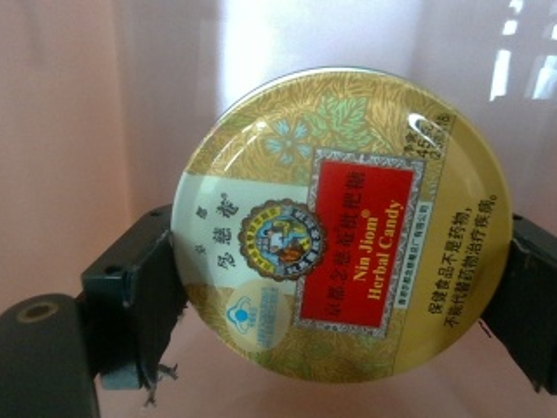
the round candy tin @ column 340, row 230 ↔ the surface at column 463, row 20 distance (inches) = 3
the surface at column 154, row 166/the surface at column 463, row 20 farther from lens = surface at column 154, row 166
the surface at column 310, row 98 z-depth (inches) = 3
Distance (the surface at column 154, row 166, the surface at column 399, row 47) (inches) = 3
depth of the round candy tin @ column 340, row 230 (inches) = 3
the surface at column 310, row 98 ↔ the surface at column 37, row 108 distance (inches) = 4
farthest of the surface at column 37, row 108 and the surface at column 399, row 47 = surface at column 37, row 108
